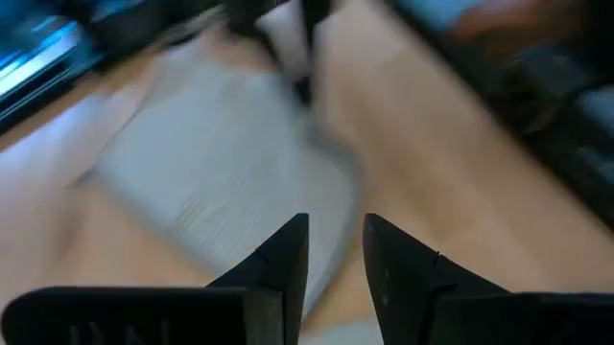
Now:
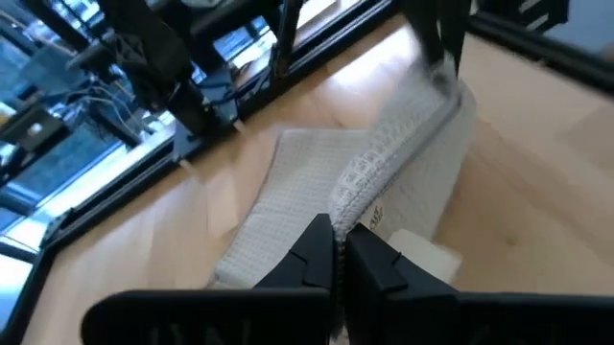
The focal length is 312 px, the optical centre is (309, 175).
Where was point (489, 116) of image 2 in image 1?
[332, 50]
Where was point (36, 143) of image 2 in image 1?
out of view
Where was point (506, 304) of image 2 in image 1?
on the gripper
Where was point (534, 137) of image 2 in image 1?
[355, 68]
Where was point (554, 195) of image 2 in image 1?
[354, 110]
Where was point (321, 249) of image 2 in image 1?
on the gripper
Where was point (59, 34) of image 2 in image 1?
out of view
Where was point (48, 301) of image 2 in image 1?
out of view
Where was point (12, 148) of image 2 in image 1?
out of view
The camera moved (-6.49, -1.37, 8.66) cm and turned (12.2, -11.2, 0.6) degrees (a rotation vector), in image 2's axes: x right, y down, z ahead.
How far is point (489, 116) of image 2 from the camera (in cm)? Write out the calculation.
Same point in image 1: (332, 50)
Lens distortion: small
Without the rotation = (332, 50) rotated by (-12.2, 11.2, -0.6) degrees = (391, 119)
Parallax in x = 391 - 489 = -98 px
Pixels from centre = 391 - 309 = 82 px
Depth = (focal length · move right - pixels from centre · move ahead) / parallax = (312 · (-6.49) - 82 · 8.66) / (-98) = (-2024.88 - 710.12) / (-98) = -2735 / (-98) = 27.9 cm
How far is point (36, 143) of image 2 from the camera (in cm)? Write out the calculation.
Same point in image 1: out of view, so can't triangulate
Depth ≈ 148.7 cm
